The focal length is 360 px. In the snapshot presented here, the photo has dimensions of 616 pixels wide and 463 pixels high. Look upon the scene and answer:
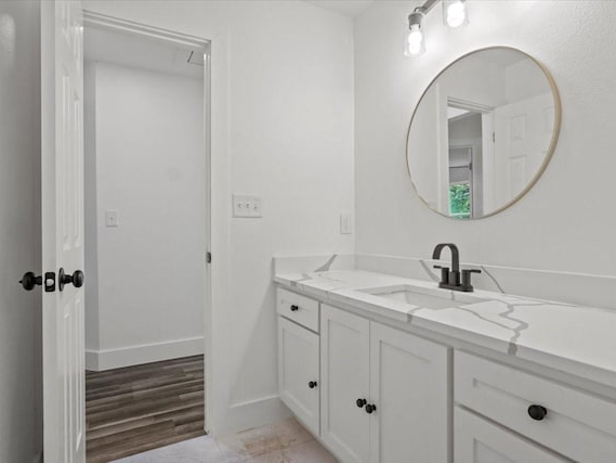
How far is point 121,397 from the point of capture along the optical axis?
222 cm

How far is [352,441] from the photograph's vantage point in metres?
1.38

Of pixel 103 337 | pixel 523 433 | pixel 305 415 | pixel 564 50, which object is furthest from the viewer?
pixel 103 337

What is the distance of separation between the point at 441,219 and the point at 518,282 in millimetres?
454

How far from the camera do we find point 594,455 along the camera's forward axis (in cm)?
70

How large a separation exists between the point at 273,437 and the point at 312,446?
21cm

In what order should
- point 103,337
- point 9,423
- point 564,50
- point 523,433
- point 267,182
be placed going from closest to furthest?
point 523,433 → point 9,423 → point 564,50 → point 267,182 → point 103,337

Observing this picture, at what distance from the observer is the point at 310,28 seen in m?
2.12

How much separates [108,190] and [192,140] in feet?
2.53

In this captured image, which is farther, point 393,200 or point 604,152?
point 393,200

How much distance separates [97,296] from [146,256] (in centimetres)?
45

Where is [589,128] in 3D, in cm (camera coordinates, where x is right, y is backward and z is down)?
(91, -120, -33)

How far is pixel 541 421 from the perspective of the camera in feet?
2.57

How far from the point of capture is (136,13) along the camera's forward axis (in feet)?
5.45

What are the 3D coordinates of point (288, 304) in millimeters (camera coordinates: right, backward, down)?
(-103, -1860, 374)

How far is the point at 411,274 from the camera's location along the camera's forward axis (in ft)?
6.09

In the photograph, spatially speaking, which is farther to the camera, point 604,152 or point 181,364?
point 181,364

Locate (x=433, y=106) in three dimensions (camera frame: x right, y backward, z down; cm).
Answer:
(60, -176, -60)

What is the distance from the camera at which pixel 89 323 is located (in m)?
2.68

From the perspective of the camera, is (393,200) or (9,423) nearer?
(9,423)

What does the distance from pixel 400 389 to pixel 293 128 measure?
1473 mm

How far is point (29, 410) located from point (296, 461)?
1.08 meters

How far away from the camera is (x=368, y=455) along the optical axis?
130 centimetres
